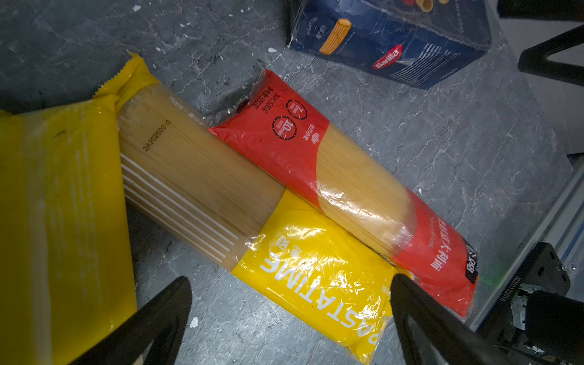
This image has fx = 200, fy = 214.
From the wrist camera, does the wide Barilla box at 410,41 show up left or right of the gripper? right
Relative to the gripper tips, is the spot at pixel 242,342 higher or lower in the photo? lower
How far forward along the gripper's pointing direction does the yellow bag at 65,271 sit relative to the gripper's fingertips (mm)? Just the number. 23
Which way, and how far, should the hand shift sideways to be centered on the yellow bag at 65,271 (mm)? 131 to the left
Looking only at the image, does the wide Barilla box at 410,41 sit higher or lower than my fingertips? higher
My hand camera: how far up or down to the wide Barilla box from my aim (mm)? 106 up
